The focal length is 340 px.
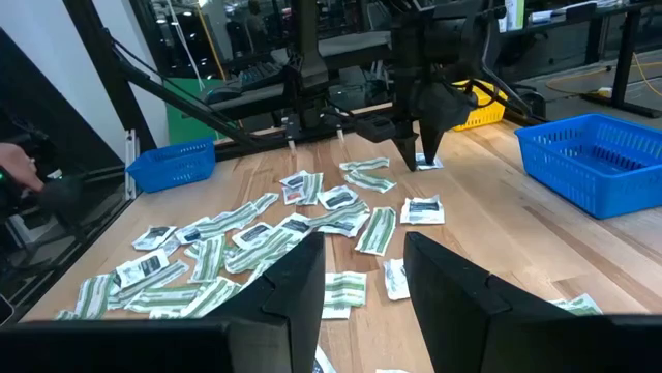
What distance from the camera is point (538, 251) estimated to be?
1.019 ft

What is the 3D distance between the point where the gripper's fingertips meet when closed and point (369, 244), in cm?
26.7

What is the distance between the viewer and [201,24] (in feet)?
10.987

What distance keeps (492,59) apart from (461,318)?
0.390 meters

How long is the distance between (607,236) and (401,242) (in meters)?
0.190

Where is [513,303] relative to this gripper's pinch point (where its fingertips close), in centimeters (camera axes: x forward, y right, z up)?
(-4.8, 2.2, -0.3)

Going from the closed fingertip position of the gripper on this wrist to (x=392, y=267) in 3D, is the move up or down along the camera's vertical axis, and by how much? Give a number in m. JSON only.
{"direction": "down", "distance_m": 0.060}

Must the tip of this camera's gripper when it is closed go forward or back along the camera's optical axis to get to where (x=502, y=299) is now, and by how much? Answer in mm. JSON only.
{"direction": "back", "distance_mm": 47}

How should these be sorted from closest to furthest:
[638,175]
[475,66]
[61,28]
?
[638,175] → [475,66] → [61,28]

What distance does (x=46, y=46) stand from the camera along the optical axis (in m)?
2.626

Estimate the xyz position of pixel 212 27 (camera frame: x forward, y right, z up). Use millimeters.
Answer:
(3323, -1228, 1599)

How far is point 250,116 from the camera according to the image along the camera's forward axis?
1045mm

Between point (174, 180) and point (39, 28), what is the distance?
3.037m

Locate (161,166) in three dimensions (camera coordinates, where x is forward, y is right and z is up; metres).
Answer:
(0.625, -0.326, 0.040)

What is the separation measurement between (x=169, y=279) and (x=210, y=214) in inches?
5.67

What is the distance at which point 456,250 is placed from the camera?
1.095ft

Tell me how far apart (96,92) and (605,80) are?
4.799 m

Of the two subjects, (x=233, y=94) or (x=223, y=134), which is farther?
(x=233, y=94)

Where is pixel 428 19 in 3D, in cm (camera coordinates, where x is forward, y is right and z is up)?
(37.2, 10.4, 18.8)

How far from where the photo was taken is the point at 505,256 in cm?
31.4

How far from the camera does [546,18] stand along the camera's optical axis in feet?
7.353

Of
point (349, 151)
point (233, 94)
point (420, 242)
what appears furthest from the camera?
point (233, 94)

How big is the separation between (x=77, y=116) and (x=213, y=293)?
332.5 cm

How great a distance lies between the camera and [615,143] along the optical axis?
39.6cm

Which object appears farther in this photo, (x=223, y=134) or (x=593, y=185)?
(x=223, y=134)

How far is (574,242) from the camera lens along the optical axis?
0.311 meters
